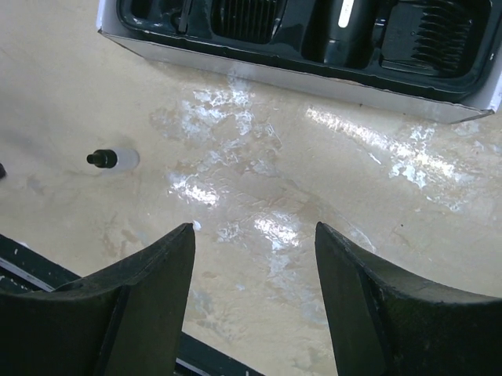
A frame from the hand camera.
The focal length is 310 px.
Is the box @ 481,103 nearer the camera than the small bottle @ 114,158, or is it the reverse?

the box

Could you tell me whether the small bottle @ 114,158 would fit into a gap 4 cm wide? Answer yes or no.

yes

What distance is the black tray @ 434,55 from the camera at, in cm?

19.7 cm

